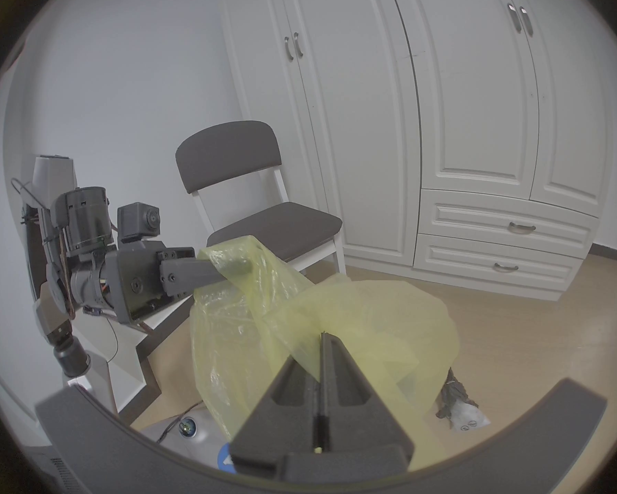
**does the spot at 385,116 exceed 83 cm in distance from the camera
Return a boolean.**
False

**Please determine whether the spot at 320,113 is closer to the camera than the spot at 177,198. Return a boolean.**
True

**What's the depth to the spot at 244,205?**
About 112.5 cm.

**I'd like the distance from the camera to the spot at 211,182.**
About 59.0 cm.

